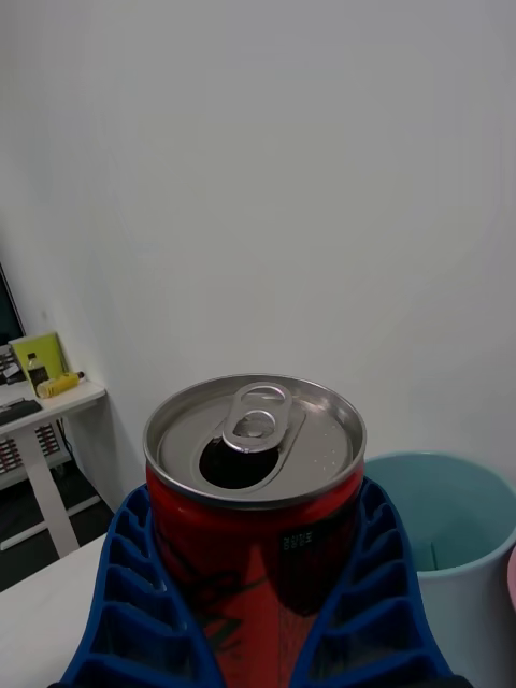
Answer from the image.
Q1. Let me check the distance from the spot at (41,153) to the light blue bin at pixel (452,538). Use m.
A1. Best guess: 1.466m.

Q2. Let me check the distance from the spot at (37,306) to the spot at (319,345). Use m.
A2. Best guess: 2.198m.

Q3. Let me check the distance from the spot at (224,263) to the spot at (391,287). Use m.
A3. Best guess: 0.308m.

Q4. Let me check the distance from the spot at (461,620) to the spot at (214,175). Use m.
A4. Best guess: 0.577m.

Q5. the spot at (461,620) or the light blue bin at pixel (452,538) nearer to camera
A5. Going with the spot at (461,620).

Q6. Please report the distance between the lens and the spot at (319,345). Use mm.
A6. Roughly 536mm.

